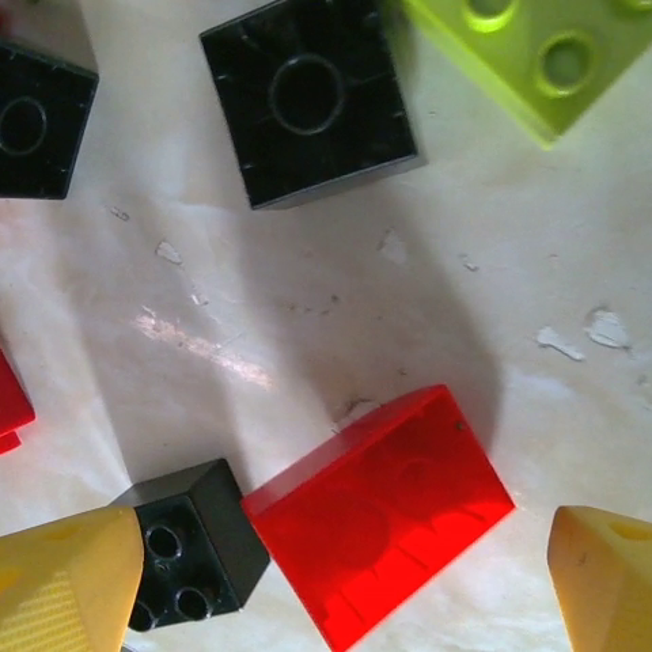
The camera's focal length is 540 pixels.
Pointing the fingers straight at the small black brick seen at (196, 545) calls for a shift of 1.3 in left and 0.9 in down.
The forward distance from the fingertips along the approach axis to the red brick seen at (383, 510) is 0.5 in.
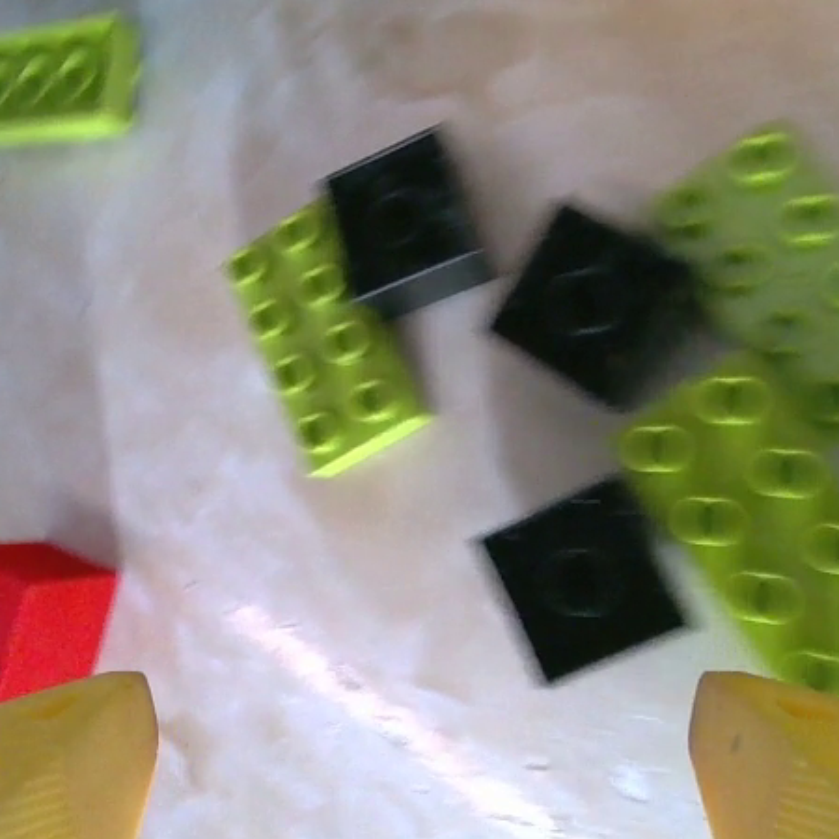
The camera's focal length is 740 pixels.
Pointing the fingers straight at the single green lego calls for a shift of 4.5 in left and 2.9 in up.
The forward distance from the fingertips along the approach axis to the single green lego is 7.1 in.
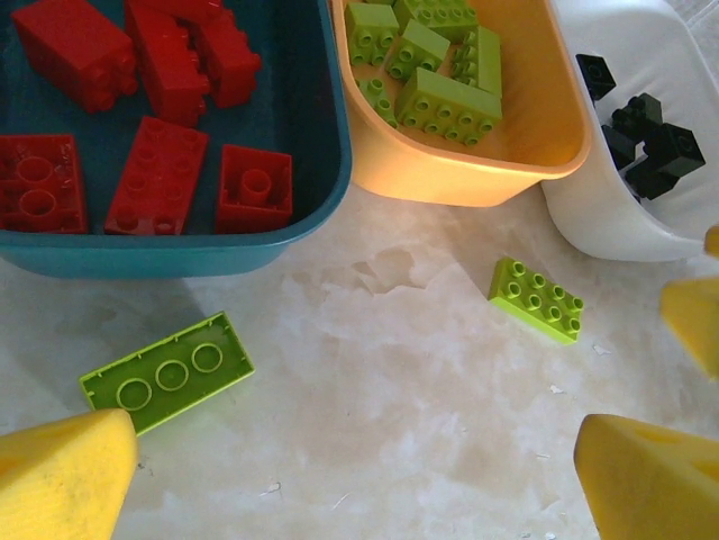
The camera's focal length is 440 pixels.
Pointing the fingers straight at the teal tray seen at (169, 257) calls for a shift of 2.7 in left and 0.2 in up.
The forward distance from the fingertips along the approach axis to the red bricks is 5.3 in.
